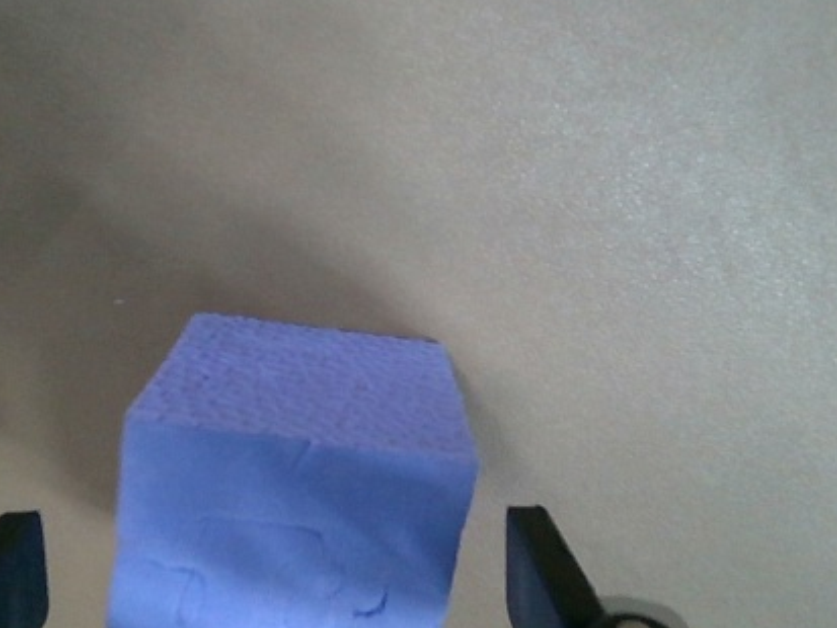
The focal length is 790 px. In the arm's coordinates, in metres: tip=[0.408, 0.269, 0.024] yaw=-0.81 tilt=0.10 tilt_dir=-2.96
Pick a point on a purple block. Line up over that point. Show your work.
Purple block: at (298, 462)
Spot straight below the gripper: (277, 519)
Error right in the picture ≈ 0.008 m
Error up in the picture ≈ 0.028 m
Picture right, in the arm's axes = (cos(yaw), sin(yaw)) = (cos(-0.81), sin(-0.81)) = (0.689, -0.724)
Picture up, in the arm's axes = (-sin(yaw), cos(yaw)) = (0.724, 0.689)
Move = error right × picture right + error up × picture up = 0.008 × (0.689, -0.724) + 0.028 × (0.724, 0.689) = (0.026, 0.013) m
New position = tip + move = (0.408, 0.269) + (0.026, 0.013) = (0.434, 0.282) m
Length of the move = √(0.026² + 0.013²) = 0.029 m
Lined up to begin with (within 0.02 m)? 0.029 ≥ 0.02, so no
